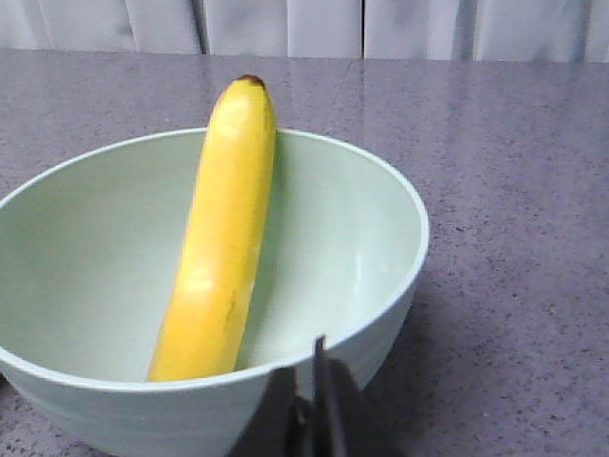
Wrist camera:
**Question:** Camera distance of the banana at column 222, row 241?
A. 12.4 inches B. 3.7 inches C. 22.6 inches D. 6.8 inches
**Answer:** A

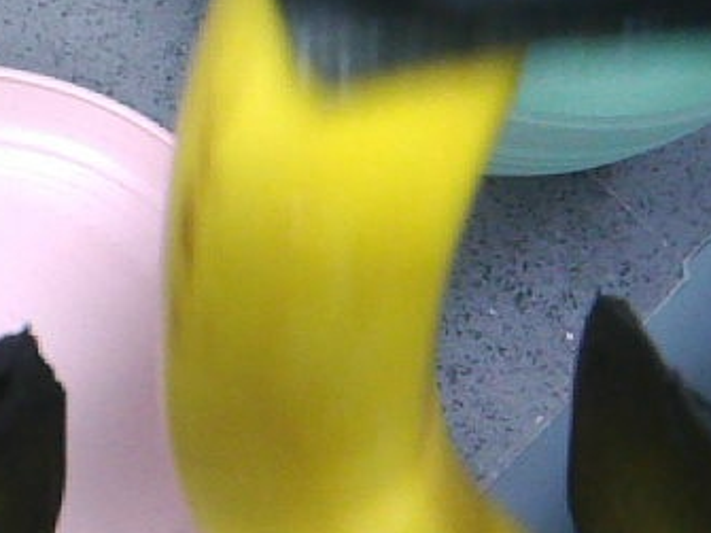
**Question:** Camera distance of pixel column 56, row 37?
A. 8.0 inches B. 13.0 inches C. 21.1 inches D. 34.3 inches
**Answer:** B

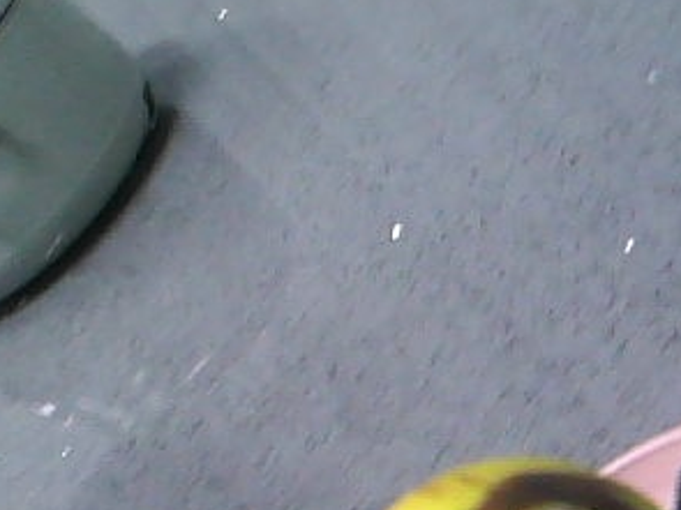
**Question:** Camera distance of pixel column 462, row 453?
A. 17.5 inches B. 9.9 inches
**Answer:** A

